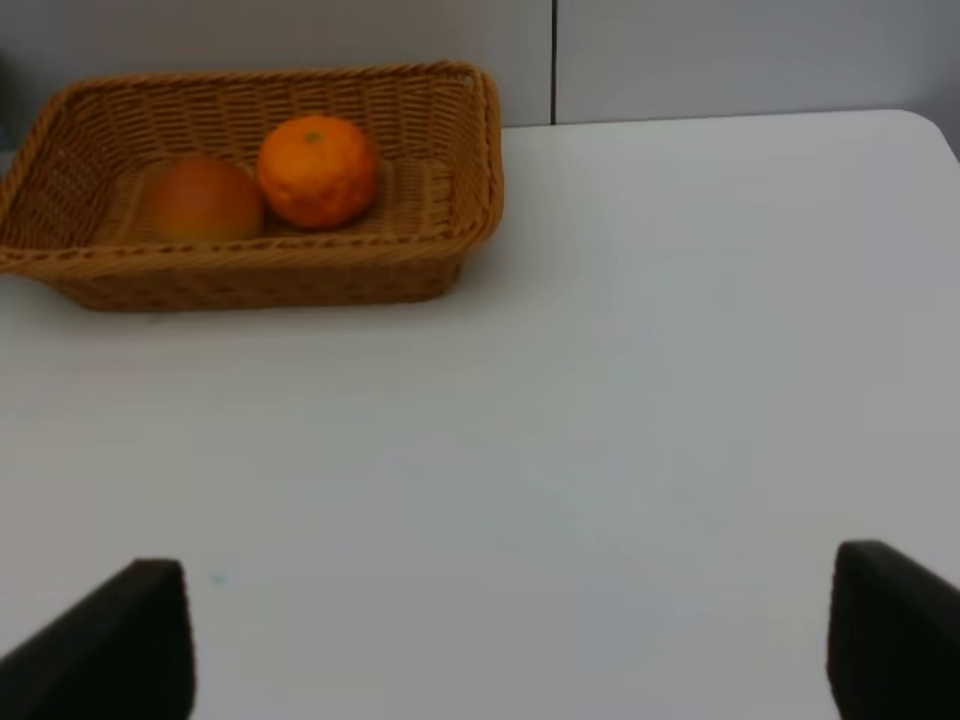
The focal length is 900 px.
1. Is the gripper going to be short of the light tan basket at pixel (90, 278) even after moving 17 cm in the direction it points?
Yes.
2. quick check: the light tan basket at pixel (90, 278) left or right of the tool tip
left
